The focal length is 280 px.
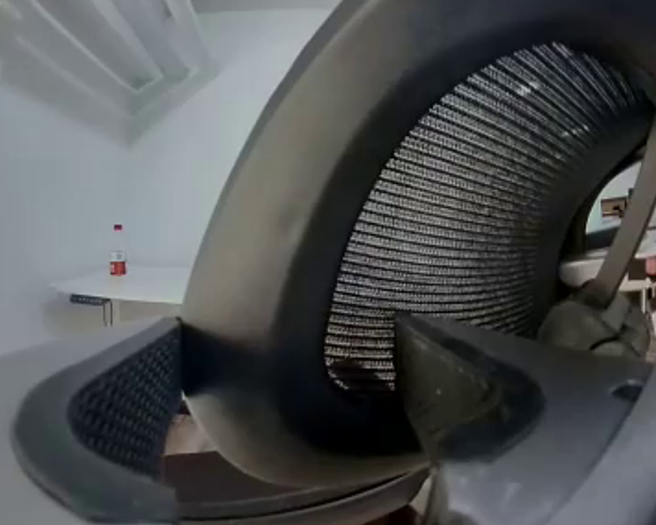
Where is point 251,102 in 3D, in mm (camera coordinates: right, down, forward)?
(-411, -875, 1310)

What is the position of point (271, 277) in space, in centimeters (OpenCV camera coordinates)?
(-1.4, 0.4, 6.9)

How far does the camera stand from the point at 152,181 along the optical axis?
1.276m

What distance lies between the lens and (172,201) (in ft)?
4.292

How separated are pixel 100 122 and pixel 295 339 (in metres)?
1.546

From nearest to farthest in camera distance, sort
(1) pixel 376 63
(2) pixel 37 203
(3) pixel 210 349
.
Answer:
(1) pixel 376 63, (3) pixel 210 349, (2) pixel 37 203

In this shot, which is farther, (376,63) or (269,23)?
(269,23)

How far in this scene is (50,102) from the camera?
0.612m

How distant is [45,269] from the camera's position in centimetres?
73.2

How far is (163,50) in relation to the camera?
95.5 cm

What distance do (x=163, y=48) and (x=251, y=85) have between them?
531 millimetres

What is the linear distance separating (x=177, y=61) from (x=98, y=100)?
0.484 m

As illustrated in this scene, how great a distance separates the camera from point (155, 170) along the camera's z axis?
1.272m

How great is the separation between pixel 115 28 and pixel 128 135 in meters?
0.639

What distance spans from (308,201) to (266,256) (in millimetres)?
17

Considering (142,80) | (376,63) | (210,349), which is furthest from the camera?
(142,80)

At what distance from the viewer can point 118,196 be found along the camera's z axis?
120.5cm

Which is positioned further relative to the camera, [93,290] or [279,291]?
[93,290]

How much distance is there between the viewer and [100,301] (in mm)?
771

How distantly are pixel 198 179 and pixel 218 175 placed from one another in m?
0.114

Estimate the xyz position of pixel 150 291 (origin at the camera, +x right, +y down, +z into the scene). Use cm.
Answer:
(-57.1, 12.3, 81.7)

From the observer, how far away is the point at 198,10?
118.3 centimetres

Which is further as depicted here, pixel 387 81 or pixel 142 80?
pixel 142 80
